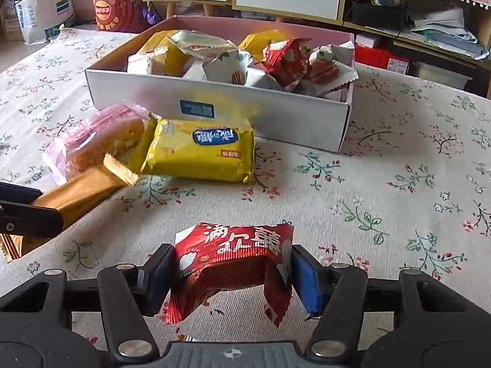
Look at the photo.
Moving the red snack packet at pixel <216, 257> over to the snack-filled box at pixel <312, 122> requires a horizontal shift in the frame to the right.
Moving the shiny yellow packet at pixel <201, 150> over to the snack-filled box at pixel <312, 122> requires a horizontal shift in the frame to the right.
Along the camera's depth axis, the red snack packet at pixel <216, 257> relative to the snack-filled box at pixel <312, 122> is closer.
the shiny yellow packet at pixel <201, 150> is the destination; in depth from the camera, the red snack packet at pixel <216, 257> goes farther
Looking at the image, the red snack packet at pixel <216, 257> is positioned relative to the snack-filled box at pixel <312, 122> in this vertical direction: down.
